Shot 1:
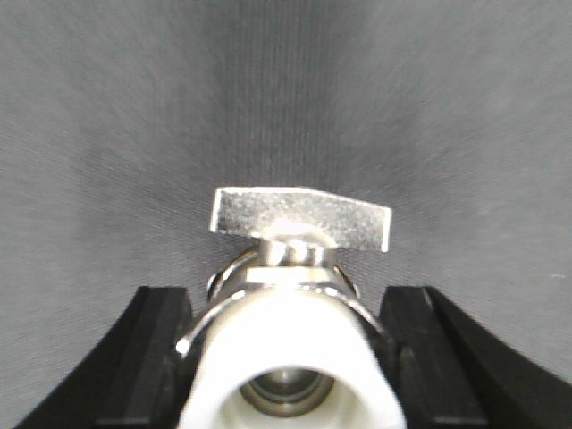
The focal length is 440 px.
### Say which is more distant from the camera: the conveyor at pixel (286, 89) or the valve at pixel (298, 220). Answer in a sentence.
For the conveyor at pixel (286, 89) versus the valve at pixel (298, 220), the deeper object is the conveyor.

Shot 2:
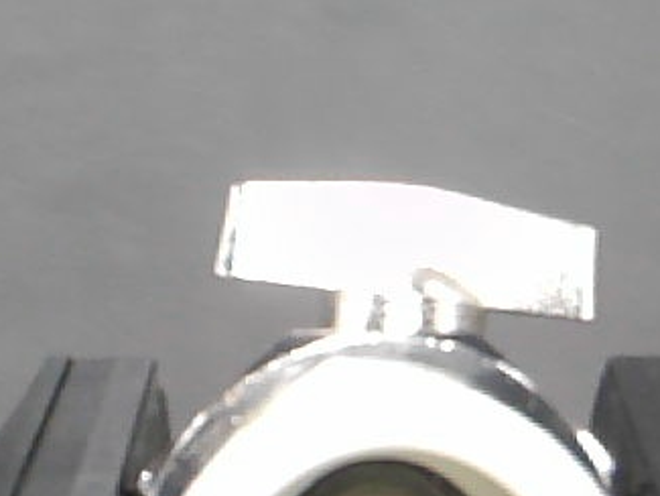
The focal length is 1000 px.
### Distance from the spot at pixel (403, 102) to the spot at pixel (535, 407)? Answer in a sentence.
As the crow flies, the spot at pixel (535, 407) to the spot at pixel (403, 102) is 24.3 in.

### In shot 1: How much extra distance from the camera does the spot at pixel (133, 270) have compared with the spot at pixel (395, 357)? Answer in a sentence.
From the camera, the spot at pixel (133, 270) is more distant than the spot at pixel (395, 357) by 4.2 in.

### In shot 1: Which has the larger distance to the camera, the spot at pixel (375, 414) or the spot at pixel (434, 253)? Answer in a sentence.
Of the spot at pixel (375, 414) and the spot at pixel (434, 253), the one sitting further away is the spot at pixel (434, 253).

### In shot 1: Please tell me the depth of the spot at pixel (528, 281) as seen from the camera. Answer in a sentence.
The camera's distance to the spot at pixel (528, 281) comes out to 8.1 in.

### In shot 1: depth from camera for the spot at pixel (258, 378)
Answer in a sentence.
Along the camera's viewing axis, the spot at pixel (258, 378) is 4.1 in out.

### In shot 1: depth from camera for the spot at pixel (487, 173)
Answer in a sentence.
The distance between the lens and the spot at pixel (487, 173) is 7.8 in.

